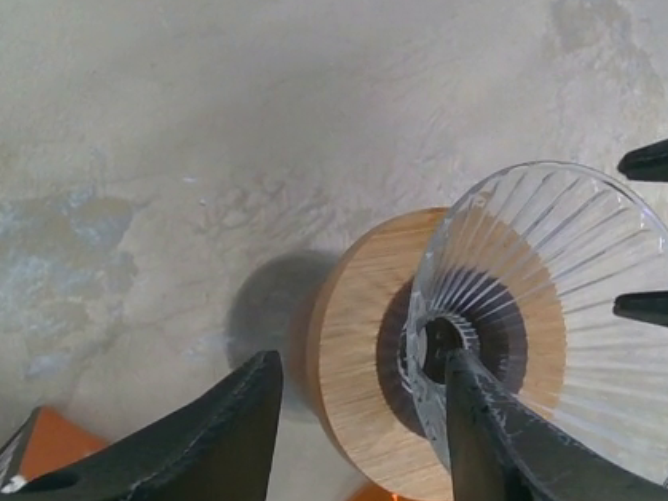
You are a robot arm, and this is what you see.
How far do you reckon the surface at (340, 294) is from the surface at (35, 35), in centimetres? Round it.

~21 cm

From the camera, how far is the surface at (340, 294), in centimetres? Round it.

~19 cm

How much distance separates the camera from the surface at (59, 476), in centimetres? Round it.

~8 cm

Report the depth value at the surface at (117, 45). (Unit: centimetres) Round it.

~31 cm

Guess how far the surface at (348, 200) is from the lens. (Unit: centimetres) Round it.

~35 cm

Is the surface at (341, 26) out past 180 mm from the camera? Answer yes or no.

yes

